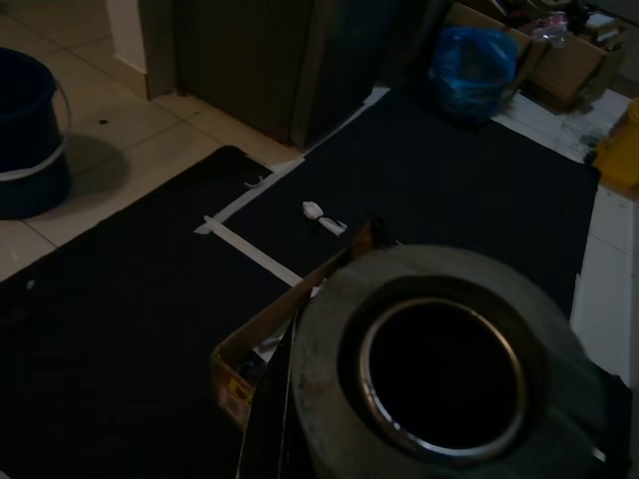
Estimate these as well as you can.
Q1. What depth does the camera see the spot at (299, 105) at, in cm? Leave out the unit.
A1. 104.1

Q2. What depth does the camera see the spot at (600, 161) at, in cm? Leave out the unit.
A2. 137.8

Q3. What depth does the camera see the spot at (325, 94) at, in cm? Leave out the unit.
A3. 106.1

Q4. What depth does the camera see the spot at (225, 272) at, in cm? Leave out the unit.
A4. 82.7

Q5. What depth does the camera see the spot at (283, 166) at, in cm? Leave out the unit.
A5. 109.1

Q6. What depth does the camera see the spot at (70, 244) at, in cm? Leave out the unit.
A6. 80.4

